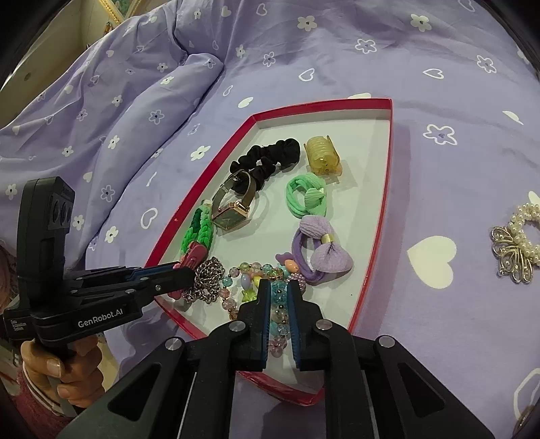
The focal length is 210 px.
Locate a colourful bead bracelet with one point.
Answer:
(250,280)

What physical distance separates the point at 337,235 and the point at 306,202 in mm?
36

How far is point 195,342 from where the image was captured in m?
0.071

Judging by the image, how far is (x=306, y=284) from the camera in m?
0.138

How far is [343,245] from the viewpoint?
0.144m

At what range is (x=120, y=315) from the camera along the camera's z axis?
0.094 metres

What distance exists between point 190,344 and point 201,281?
0.370 ft

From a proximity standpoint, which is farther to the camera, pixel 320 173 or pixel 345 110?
pixel 345 110

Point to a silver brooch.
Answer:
(520, 240)

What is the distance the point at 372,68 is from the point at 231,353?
40.9cm

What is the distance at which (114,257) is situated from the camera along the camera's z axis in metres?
0.287

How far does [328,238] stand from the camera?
13.6 cm

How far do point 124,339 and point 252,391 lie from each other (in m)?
0.179

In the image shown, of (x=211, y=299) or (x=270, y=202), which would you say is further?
(x=270, y=202)

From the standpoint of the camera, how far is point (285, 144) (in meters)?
0.216

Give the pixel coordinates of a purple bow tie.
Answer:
(324,253)

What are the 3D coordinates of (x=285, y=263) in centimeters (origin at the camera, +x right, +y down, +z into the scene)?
(0.8, 2.3, 14.4)

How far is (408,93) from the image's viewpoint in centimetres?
19.6

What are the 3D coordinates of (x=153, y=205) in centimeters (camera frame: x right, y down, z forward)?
(-21.0, -4.4, 31.5)
